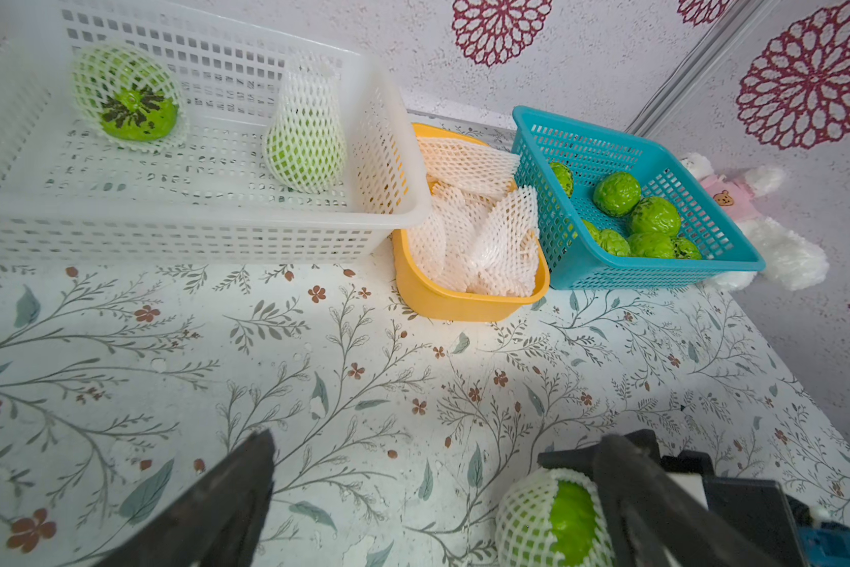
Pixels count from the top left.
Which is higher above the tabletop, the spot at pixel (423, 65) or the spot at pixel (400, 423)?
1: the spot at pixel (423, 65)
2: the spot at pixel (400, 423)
1
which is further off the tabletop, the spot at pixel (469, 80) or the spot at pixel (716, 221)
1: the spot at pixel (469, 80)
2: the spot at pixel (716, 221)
2
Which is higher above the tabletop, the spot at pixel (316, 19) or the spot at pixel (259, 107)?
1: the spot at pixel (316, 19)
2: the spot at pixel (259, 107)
1
